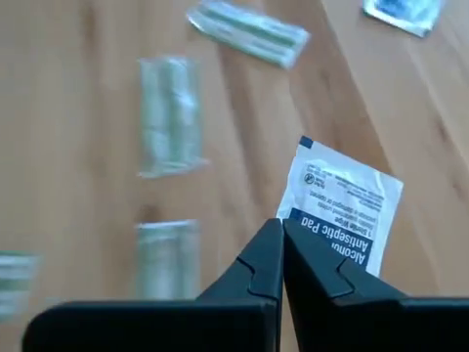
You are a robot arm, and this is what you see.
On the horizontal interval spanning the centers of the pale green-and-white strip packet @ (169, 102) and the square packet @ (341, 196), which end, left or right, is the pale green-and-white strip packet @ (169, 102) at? left
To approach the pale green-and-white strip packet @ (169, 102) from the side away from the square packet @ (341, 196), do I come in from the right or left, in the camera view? left
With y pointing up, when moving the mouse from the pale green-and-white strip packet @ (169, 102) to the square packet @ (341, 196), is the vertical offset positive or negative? negative
